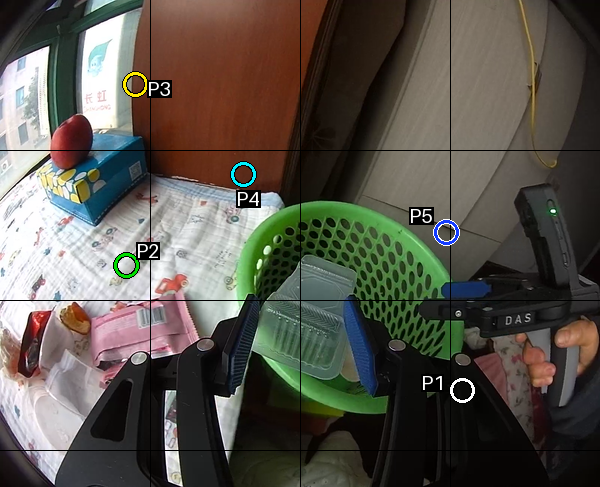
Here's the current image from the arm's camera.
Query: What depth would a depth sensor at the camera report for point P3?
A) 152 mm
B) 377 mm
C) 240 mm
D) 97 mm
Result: C)
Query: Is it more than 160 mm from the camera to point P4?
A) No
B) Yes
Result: B)
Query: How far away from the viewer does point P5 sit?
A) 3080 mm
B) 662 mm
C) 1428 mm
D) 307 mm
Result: B)
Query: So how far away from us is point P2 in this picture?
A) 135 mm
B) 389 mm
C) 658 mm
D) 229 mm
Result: D)
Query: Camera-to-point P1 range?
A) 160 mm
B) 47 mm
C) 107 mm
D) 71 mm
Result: B)
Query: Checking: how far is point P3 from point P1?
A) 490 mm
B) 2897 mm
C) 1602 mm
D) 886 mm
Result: A)
